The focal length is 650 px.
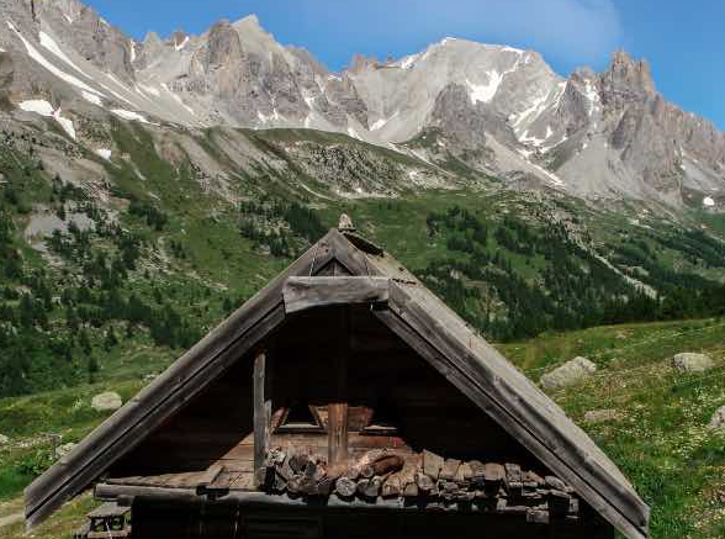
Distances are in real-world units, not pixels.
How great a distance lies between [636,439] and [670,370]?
1441cm

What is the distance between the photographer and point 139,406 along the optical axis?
27.7 ft

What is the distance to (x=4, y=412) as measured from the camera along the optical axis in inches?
2288

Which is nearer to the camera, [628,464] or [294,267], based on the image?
[294,267]

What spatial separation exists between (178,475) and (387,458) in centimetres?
295

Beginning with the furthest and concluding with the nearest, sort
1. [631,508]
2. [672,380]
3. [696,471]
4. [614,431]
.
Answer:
[672,380], [614,431], [696,471], [631,508]

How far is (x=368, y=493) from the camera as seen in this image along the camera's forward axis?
7985 mm

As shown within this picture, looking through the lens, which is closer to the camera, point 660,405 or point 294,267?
point 294,267

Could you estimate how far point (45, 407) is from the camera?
2289 inches

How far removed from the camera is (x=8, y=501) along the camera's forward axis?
112 feet

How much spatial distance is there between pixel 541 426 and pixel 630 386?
2871 centimetres

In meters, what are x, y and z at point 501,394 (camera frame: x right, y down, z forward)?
(1.65, 1.48, 7.63)

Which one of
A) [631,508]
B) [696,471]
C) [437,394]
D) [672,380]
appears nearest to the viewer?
[631,508]

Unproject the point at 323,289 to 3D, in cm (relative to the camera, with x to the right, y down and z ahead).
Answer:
(-47, 24, 781)

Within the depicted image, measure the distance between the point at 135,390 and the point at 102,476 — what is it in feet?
191

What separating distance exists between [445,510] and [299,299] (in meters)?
3.15

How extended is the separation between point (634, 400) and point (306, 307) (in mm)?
24679

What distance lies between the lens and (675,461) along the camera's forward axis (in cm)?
1837

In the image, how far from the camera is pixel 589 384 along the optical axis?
38248 millimetres

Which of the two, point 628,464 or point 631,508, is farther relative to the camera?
point 628,464

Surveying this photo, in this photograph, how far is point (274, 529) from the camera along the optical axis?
930cm

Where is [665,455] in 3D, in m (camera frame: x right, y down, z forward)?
(9.15, 5.63, 19.37)

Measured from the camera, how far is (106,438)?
27.8ft
